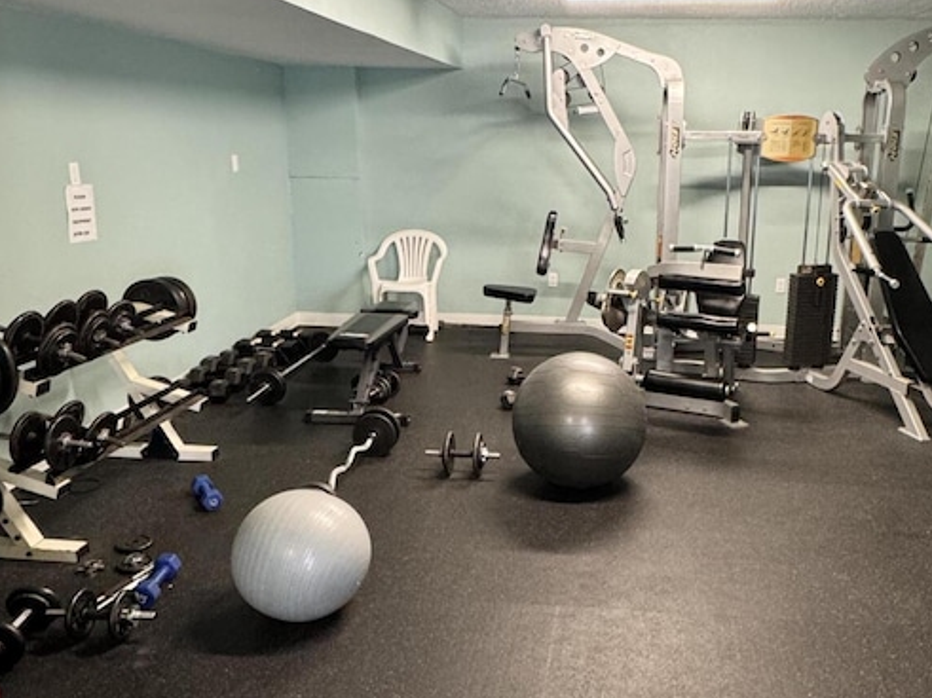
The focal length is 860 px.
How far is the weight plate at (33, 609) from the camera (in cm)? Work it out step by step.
Opposite edges: (5, 610), (63, 610)
Real span ≈ 15.4 cm
Span in pixels = 63 - 5 = 58 px
Distance from the camera = focal length × real span / span in pixels = 860 × 15.4 / 58 = 228.3 cm
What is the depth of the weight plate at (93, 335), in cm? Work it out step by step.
Opposite edges: (88, 303), (88, 361)
Real span ≈ 20.9 cm
Span in pixels = 361 - 303 = 58 px
Distance from the camera = focal length × real span / span in pixels = 860 × 20.9 / 58 = 309.9 cm
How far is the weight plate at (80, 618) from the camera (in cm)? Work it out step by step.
Opposite edges: (86, 588), (75, 642)
Real span ≈ 14.8 cm
Span in pixels = √((86 - 75)² + (642 - 588)²) = 55 px
Distance from the camera = focal length × real span / span in pixels = 860 × 14.8 / 55 = 231.4 cm
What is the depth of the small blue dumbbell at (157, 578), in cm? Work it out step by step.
Opposite edges: (177, 554), (139, 608)
Real span ≈ 19.5 cm
Span in pixels = √((177 - 139)² + (608 - 554)²) = 66 px
Distance from the camera = focal length × real span / span in pixels = 860 × 19.5 / 66 = 254.1 cm
